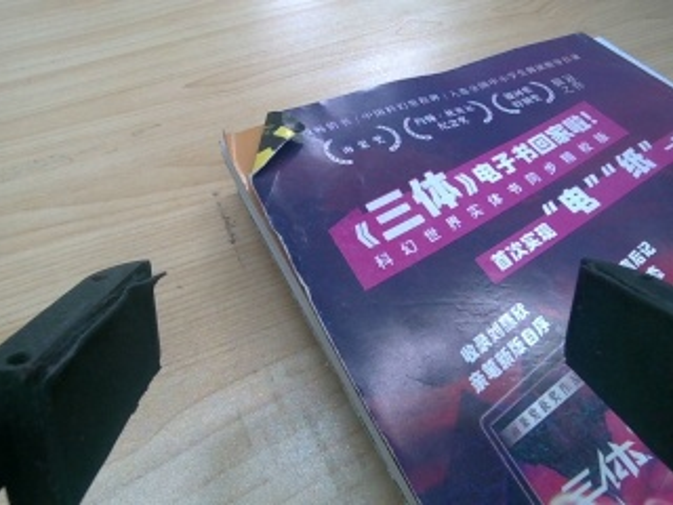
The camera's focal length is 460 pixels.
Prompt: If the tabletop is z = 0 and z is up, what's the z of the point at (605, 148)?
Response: 3.1 cm.

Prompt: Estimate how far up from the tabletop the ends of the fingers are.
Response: 4.6 cm.

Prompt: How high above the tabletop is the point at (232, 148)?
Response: 3.3 cm.

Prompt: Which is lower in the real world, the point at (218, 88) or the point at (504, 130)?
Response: The point at (218, 88).

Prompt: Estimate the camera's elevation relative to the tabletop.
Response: 14.3 cm.

